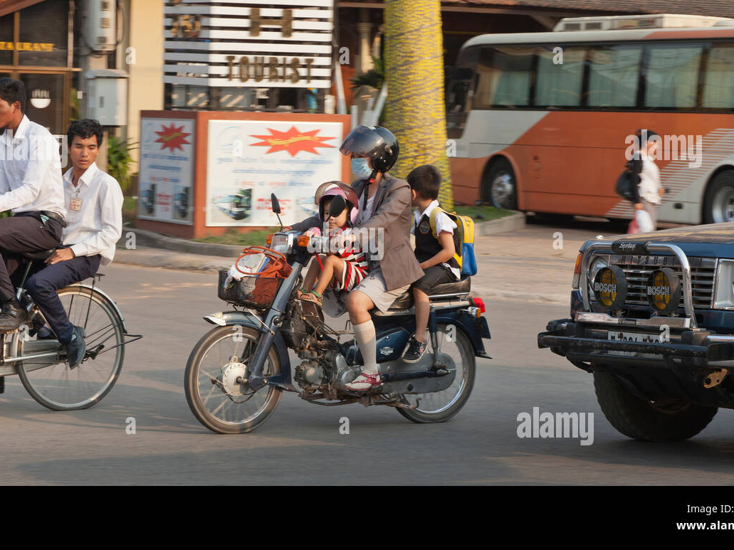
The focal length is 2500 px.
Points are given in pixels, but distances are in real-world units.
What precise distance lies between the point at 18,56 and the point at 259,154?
47.9 feet

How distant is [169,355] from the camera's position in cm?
1922

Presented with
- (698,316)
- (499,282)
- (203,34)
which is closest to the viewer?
(698,316)

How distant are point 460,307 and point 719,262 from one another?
9.68 ft

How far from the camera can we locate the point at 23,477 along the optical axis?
11.7 meters

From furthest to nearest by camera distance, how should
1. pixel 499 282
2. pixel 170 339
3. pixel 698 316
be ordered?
pixel 499 282, pixel 170 339, pixel 698 316

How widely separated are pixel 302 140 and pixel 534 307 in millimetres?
8913

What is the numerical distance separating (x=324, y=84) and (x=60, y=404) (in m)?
21.1

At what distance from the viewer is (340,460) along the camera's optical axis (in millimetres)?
12921

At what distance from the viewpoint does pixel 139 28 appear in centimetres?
5031

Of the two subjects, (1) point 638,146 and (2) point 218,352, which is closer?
(2) point 218,352

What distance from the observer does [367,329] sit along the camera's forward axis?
14188 mm

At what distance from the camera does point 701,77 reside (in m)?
39.0

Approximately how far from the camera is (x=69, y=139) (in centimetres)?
1526

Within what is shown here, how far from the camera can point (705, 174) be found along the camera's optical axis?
129ft

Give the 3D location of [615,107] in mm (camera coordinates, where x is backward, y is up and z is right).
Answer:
(-41600, 2792, 4128)

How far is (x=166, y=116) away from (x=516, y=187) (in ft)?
38.2

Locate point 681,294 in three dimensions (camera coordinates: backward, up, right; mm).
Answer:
(-12717, -101, 1598)

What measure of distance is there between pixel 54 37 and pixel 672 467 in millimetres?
36554

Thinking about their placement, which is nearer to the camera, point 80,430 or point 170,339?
point 80,430

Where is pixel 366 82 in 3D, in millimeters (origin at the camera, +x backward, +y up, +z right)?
(-52689, 4064, -15)

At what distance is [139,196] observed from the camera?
36535 mm

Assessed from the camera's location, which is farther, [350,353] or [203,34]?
[203,34]
